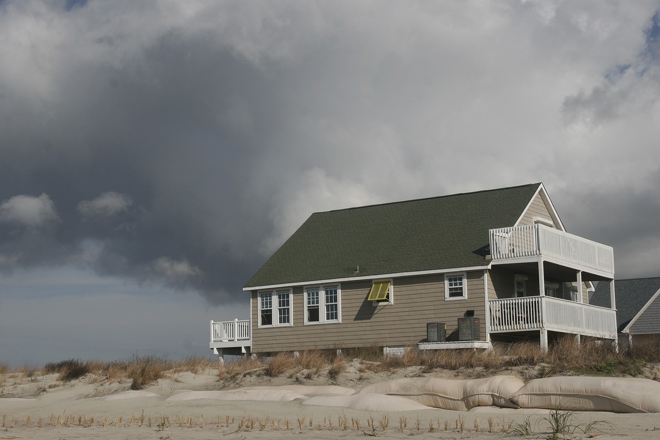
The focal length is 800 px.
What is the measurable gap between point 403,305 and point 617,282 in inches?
923

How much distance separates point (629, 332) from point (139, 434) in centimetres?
3636

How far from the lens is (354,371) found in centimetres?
2178

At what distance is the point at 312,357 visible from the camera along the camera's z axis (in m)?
23.2

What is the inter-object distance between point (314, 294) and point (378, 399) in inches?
680

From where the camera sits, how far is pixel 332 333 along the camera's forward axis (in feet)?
103

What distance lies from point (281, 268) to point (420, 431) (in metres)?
22.3

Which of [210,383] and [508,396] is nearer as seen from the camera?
[508,396]

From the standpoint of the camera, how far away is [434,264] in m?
29.4

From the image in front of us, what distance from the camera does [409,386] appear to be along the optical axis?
670 inches

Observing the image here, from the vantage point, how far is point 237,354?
3473 centimetres

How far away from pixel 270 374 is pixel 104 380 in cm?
500

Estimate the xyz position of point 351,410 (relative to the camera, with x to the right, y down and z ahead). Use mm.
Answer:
(397, 3559, 15001)

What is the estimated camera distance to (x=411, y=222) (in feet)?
110

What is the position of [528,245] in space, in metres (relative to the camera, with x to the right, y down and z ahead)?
(6.99, 0.90, 28.27)

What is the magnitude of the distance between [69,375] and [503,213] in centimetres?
1678

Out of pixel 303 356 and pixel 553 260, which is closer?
pixel 303 356

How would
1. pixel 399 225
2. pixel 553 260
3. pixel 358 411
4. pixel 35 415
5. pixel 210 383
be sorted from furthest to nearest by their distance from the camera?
1. pixel 399 225
2. pixel 553 260
3. pixel 210 383
4. pixel 35 415
5. pixel 358 411

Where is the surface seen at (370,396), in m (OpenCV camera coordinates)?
(0.79, 3.42, 15.52)

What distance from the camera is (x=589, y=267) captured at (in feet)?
99.6

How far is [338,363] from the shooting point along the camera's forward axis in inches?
867

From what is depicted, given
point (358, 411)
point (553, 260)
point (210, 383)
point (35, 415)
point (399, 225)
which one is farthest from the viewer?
point (399, 225)

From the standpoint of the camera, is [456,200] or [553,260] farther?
[456,200]
